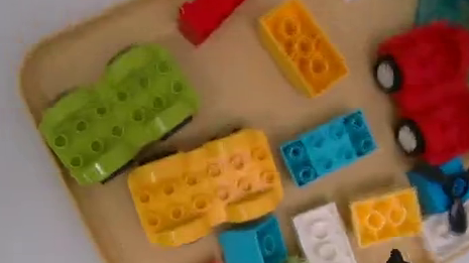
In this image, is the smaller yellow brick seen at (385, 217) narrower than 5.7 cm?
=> yes
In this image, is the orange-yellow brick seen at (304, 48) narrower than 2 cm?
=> no
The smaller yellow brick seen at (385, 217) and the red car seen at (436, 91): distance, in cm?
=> about 9.5 cm
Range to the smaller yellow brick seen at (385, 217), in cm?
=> about 27.0 cm
